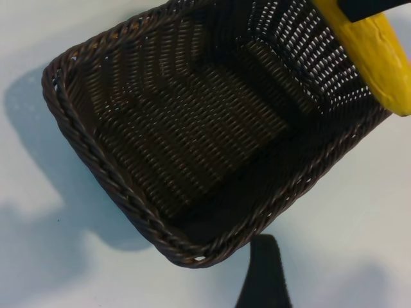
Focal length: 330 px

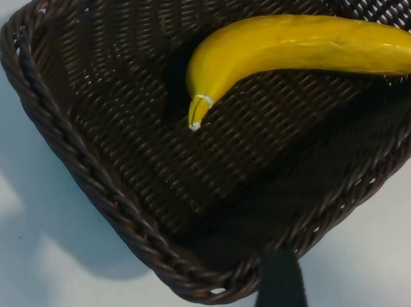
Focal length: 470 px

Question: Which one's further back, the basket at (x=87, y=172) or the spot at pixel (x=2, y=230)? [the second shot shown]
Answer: spot at pixel (x=2, y=230)

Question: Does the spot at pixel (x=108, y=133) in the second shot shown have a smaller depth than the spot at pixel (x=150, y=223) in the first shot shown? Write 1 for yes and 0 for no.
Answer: 0

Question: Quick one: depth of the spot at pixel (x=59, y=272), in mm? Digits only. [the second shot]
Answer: 226

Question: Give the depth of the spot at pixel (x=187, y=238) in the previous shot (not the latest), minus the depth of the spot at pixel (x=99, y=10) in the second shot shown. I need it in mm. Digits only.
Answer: -40

